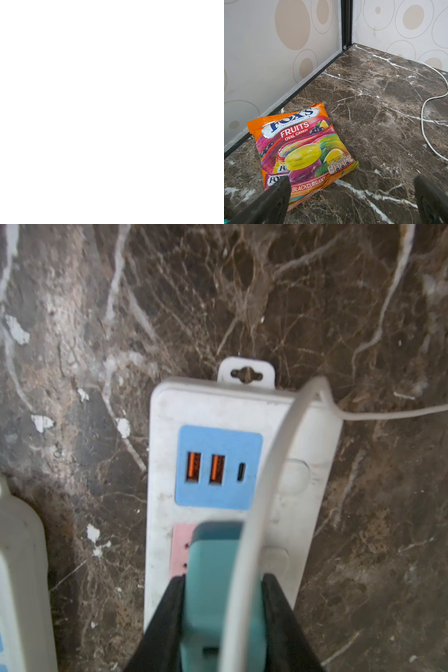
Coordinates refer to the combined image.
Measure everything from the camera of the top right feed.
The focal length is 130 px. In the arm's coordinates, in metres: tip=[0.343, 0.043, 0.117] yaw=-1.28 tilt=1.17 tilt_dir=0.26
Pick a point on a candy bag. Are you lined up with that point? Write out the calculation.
Candy bag: at (298, 147)
Going straight down, the gripper lands at: (345, 203)
Error right in the picture: about -0.074 m
Error up in the picture: about 0.064 m
Picture right, in the arm's axes = (cos(yaw), sin(yaw)) = (cos(-1.28), sin(-1.28)) = (0.287, -0.958)
Picture up, in the arm's axes = (-sin(yaw), cos(yaw)) = (0.958, 0.287)
Move = error right * picture right + error up * picture up = -0.074 * (0.287, -0.958) + 0.064 * (0.958, 0.287) = (0.040, 0.089) m
New position = tip + move = (0.343, 0.043) + (0.040, 0.089) = (0.383, 0.132) m
Length of the move = sqrt(0.040^2 + 0.089^2) = 0.098 m
Lined up (within 0.02 m)? 0.098 >= 0.02, so no
